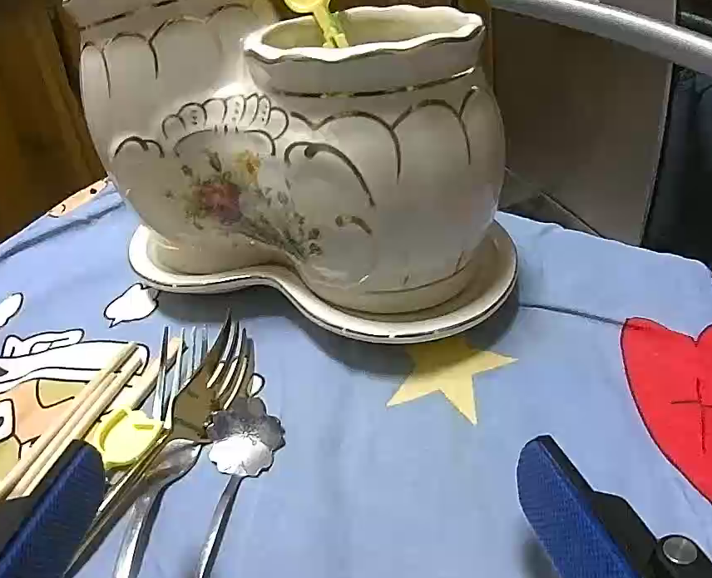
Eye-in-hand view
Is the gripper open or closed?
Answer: The gripper is open.
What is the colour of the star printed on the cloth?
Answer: The star is yellow.
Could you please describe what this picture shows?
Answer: The picture shows a cream ceramic utensil holder with floral decoration standing on a cartoon-patterned cloth, with chopsticks, forks and spoons lying nearby and two gripper fingers in the foreground.
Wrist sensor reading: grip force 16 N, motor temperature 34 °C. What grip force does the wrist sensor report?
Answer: The reported grip force is 16 N.
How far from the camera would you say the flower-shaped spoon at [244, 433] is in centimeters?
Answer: 17.3 centimeters
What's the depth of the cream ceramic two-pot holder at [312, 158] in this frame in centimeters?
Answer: 14.6 centimeters
